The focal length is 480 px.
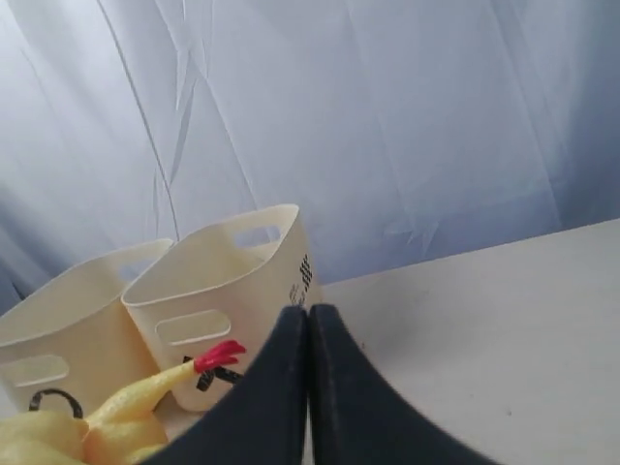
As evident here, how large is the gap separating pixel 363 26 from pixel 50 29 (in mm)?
506

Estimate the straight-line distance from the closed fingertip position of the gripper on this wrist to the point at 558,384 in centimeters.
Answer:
37.4

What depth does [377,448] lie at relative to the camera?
0.202 ft

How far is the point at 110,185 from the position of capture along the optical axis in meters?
0.885

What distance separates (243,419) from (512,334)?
47.9cm

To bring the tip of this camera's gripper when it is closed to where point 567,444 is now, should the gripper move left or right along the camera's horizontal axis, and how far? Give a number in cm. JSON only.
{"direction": "right", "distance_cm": 18.9}

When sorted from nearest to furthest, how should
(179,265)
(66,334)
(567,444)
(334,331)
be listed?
(334,331), (567,444), (66,334), (179,265)

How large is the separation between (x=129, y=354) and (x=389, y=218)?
1.497 ft

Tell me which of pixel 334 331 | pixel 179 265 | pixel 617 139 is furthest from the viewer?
pixel 617 139

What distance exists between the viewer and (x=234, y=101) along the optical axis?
776mm

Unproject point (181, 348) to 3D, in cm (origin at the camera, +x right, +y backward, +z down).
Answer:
(-12.9, -48.7, 13.8)

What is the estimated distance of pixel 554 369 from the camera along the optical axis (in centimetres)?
42.5

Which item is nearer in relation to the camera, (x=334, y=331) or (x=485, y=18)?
(x=334, y=331)

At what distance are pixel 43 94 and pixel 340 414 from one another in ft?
3.032

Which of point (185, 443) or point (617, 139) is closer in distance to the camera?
point (185, 443)

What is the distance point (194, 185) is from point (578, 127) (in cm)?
62.2

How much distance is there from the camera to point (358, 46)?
0.715 metres

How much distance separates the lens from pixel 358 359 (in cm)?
8.9

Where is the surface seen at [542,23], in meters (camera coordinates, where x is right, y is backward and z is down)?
(0.324, -0.669, -0.262)

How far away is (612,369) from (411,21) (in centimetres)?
51.1

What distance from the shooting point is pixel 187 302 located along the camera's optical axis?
1.516 feet

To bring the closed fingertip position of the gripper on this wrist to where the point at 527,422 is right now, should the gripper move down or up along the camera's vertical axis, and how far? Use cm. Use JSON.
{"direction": "down", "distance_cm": 13.4}

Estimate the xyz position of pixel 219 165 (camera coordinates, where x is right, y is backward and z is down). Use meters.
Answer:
(-0.154, -0.824, -0.082)

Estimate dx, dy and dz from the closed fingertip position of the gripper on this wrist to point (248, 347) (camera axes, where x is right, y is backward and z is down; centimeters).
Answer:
(-6.0, -35.9, 10.3)

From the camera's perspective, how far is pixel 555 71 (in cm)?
68.8

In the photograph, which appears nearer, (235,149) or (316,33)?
(316,33)

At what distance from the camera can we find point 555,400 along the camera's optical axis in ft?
1.285
